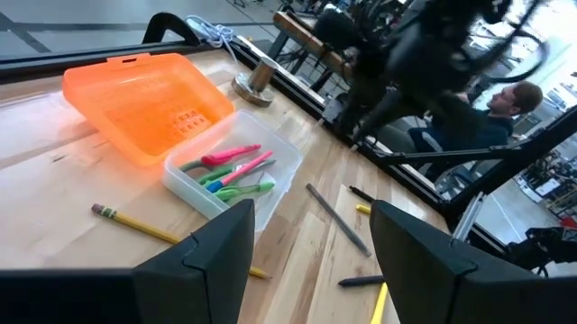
To tow the yellow pencil at (103, 211) closer to the centre of the photo, which side of it should the rope be tied to, left or right?
right
Poking the yellow pencil at (103, 211) so it drifts toward the slim yellow marker at (380, 309): left or right side, as the camera sees it?
left
Suppose a haze effect is added that grows stronger toward the top of the picture; which of the pink pen at (213, 160) or the slim yellow marker at (380, 309) looks hazier?
the pink pen
If the robot finishes with the slim yellow marker at (380, 309) and moves on to the pink pen at (213, 160), is its sideways motion in the image to the left or right?
left
